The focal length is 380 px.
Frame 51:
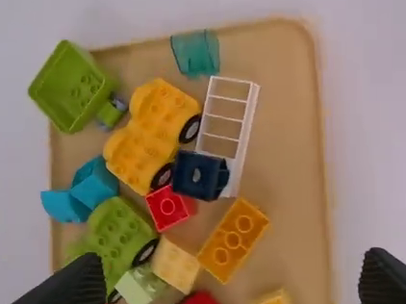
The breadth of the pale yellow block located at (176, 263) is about 43 millimeters.
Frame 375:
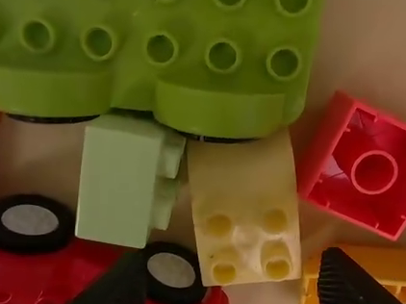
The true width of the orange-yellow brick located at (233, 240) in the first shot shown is 33 millimeters.
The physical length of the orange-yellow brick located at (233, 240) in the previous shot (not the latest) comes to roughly 68 millimeters.
